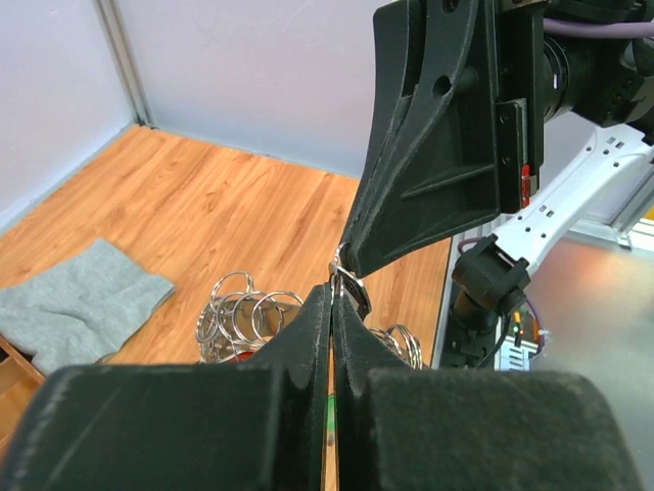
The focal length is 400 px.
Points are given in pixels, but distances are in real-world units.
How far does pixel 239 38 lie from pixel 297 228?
0.365 m

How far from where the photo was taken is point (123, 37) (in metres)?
0.781

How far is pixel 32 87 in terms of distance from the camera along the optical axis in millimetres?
660

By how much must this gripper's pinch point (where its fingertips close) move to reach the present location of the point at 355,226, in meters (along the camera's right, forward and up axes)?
(0.009, 0.011, 0.027)

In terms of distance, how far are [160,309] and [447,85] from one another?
20.86 inches

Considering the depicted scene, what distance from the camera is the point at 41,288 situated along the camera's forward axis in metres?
0.554

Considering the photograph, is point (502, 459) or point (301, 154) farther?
point (301, 154)

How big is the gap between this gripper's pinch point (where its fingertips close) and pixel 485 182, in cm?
8.9

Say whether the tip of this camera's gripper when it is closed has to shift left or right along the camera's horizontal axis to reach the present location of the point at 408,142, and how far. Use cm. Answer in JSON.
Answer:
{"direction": "right", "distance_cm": 3.1}

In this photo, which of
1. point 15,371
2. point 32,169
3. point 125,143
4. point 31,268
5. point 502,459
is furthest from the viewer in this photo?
point 125,143

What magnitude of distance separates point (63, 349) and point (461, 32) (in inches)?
21.88

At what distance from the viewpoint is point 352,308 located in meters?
0.121

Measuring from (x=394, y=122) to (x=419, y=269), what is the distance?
50.4cm

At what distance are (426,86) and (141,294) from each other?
531mm

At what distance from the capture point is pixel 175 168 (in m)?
0.781

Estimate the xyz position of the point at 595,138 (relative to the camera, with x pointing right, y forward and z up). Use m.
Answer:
(0.302, 0.455, 0.127)

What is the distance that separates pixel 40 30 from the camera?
0.651 meters

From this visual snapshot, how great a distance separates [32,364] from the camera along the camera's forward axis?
47.7 centimetres

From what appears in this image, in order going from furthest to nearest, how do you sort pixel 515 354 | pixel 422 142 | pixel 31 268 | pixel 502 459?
pixel 31 268 → pixel 515 354 → pixel 422 142 → pixel 502 459

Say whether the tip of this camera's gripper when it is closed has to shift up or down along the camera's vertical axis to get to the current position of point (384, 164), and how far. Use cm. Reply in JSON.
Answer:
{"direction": "up", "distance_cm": 5.3}

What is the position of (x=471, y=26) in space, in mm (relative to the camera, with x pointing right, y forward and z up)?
(52, 149, 84)

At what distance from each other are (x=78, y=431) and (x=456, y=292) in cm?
63.1

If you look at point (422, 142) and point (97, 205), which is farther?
point (97, 205)

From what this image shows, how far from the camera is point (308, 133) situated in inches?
32.47

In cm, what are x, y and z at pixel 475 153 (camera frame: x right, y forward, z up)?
(6.3, 17.5, 4.2)

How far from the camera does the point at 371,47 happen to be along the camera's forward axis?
66.5 centimetres
